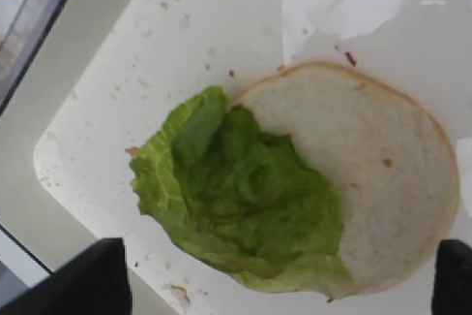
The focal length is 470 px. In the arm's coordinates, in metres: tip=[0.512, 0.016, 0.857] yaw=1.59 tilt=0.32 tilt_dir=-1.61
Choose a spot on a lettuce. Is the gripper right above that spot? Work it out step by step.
Lettuce: at (235, 198)
Going straight down, the gripper lands at: (329, 184)
Error right in the picture ≈ -0.028 m
Error up in the picture ≈ 0.000 m
Picture right, in the arm's axes = (cos(yaw), sin(yaw)) = (cos(1.59), sin(1.59)) = (-0.019, 1.000)
Picture up, in the arm's axes = (-sin(yaw), cos(yaw)) = (-1.000, -0.019)
Move = error right × picture right + error up × picture up = -0.028 × (-0.019, 1.000) + 0.000 × (-1.000, -0.019) = (0.001, -0.028) m
New position = tip + move = (0.512, 0.016) + (0.001, -0.028) = (0.513, -0.012) m
Length of the move = √(0.001² + (-0.028)²) = 0.028 m
Lined up (within 0.02 m)? 0.028 ≥ 0.02, so no
